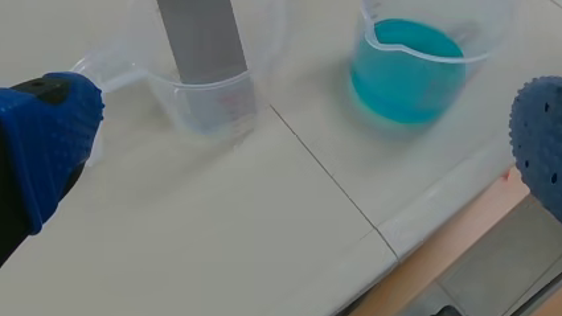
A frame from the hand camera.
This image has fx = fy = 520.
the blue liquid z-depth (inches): 14.8
